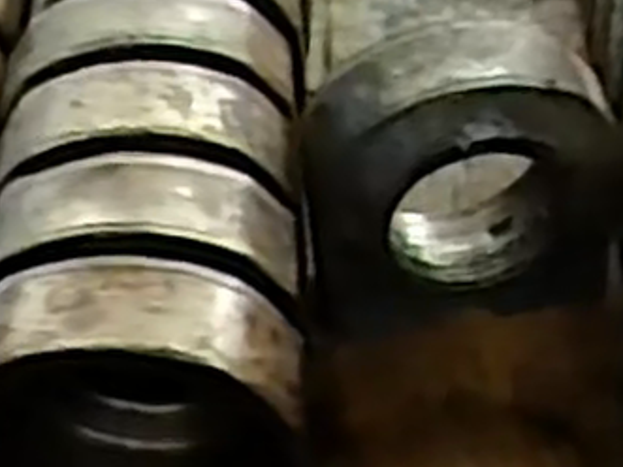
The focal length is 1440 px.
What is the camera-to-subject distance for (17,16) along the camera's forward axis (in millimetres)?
1223

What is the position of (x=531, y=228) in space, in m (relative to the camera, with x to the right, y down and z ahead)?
(0.175, -0.003, 1.142)

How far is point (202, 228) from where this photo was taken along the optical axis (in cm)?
94.2

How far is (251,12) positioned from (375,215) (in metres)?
0.214

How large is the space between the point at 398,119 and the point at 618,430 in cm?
29.2

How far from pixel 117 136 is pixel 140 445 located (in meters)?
0.214

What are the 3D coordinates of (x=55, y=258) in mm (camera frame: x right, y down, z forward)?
(-166, 17, 937)

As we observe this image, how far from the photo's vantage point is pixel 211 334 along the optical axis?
88.8cm

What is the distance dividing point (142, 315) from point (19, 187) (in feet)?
0.600

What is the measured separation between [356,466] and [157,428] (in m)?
0.181

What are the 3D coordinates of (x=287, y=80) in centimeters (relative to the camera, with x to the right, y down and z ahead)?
(-1.9, -12.1, 114.7)

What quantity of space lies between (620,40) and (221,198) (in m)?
0.425

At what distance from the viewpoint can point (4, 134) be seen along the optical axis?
107.4 centimetres

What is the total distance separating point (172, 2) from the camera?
44.39 inches

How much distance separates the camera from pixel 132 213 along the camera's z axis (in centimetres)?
94.2

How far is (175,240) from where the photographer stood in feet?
3.081

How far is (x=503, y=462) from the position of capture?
106.7cm

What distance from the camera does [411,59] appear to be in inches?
41.16
